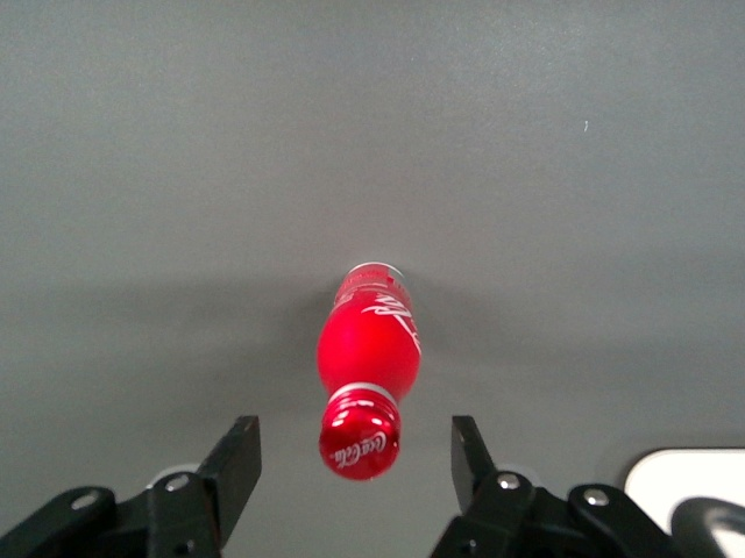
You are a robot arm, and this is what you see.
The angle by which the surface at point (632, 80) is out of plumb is 90°.
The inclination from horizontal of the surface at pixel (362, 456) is 3°.
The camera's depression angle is 77°.
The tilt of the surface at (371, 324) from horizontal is 67°.
